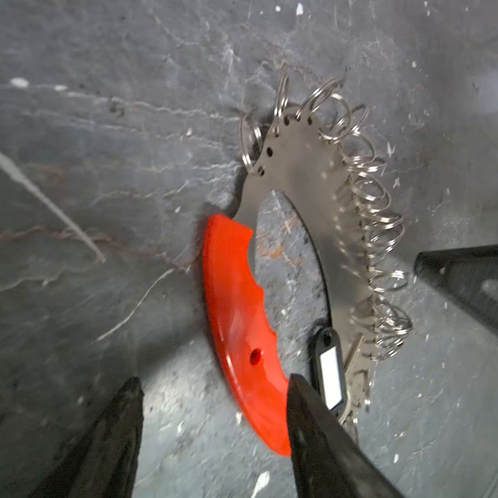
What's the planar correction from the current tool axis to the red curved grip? right 13 millimetres; up 0 millimetres
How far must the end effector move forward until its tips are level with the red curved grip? roughly 26 millimetres
